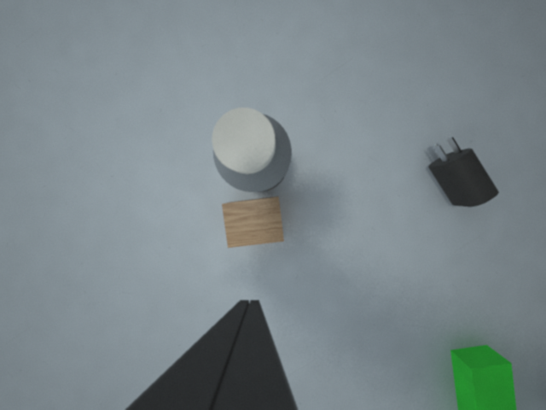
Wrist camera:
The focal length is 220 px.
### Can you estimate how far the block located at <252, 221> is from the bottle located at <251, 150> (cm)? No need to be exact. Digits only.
10

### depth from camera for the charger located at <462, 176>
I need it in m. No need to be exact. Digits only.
0.19

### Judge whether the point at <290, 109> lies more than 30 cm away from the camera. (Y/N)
N.

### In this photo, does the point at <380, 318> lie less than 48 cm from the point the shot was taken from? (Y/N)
Y.

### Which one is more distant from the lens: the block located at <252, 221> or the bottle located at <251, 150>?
block

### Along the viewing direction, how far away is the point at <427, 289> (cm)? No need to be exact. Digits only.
23

